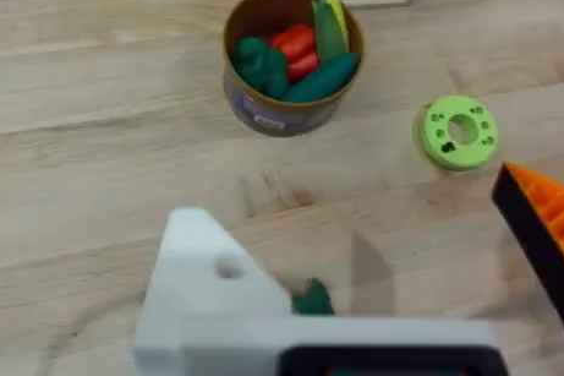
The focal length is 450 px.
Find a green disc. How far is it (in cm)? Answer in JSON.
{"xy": [456, 132], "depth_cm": 52.9}
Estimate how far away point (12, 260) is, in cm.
42.2
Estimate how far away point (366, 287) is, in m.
0.457
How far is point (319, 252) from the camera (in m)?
0.463
